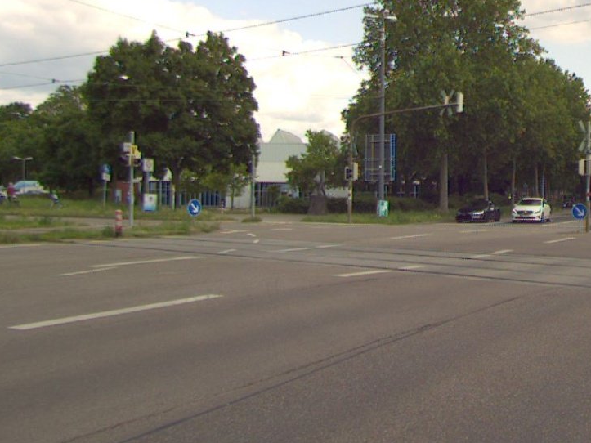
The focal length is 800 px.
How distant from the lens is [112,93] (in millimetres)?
59205

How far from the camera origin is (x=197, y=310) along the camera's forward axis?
967cm

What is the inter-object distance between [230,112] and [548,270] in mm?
47760

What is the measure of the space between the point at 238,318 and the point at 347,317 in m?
1.15

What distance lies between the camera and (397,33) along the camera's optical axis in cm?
5429

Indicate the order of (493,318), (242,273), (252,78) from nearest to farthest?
(493,318)
(242,273)
(252,78)

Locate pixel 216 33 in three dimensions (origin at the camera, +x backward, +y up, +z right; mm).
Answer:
(-63540, 13781, -5801)

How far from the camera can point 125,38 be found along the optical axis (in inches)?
2415

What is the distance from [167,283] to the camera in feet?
39.8

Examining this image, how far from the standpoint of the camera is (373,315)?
8.95 metres

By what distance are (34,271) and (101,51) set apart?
48.9 meters

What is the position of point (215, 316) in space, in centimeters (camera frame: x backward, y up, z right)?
(-917, -99, -82)

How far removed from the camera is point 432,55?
157ft

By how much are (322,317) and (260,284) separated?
299cm

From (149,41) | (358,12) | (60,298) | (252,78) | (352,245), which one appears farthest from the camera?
(252,78)

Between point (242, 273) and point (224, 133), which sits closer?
point (242, 273)

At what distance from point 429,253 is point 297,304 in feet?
26.6

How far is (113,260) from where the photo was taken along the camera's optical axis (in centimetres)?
1584

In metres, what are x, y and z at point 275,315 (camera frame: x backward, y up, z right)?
(-9.09, -0.98, -0.19)

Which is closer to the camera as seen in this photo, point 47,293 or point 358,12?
point 47,293

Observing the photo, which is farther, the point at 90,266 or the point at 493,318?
the point at 90,266

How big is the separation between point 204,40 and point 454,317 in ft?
184

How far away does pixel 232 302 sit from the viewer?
33.2ft
